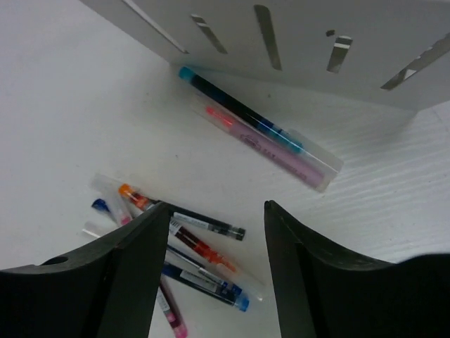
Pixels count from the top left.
How far does the arm still need to advance before the fingertips are even with the pink pen at (x=205, y=107), in centimetres? Number only.
=> 9.8
how far sideways is the pink pen at (x=205, y=107) from the tool tip
Give it in centimetres. Number only. Count right as positive.
=> -1.1
